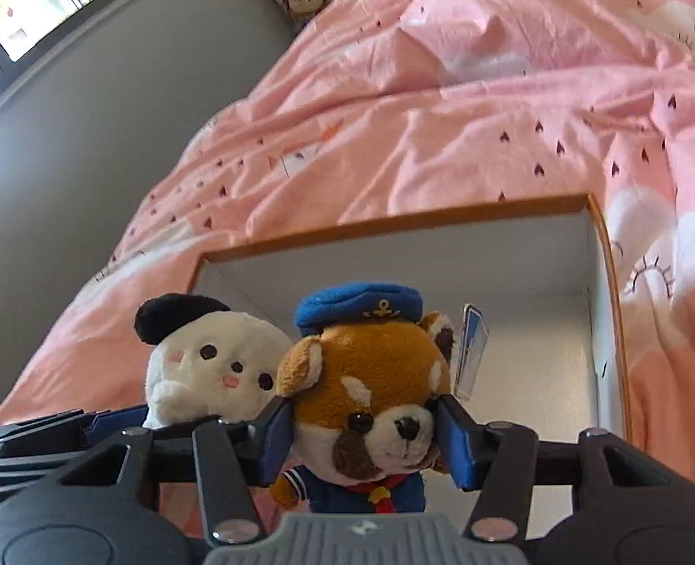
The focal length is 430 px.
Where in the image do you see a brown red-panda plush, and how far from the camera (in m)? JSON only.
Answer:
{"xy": [368, 391], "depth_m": 0.120}

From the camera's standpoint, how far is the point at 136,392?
0.330 meters

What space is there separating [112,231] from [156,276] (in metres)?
1.126

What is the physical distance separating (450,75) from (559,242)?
0.384 m

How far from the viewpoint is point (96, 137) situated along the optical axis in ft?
4.046

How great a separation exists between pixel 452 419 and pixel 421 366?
2.3 centimetres

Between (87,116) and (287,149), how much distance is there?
3.503ft

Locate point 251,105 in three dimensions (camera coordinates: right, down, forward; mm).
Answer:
(-160, -292, 673)

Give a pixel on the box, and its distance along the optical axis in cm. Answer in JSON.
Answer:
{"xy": [404, 224], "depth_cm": 27.3}

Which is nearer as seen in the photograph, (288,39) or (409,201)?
(409,201)

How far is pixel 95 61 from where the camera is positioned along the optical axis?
1164mm

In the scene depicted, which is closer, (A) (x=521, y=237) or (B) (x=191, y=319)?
(B) (x=191, y=319)

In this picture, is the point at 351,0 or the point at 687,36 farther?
the point at 351,0

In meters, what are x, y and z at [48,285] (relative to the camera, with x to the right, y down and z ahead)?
(-0.947, -0.001, 1.158)

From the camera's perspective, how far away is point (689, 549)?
40mm

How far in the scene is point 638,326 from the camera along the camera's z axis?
27.0 cm

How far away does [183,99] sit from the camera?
1.491m

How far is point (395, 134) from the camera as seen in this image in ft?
1.567

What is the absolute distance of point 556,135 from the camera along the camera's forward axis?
1.206ft

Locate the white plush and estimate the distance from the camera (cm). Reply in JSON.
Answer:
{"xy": [211, 367], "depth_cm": 17.6}
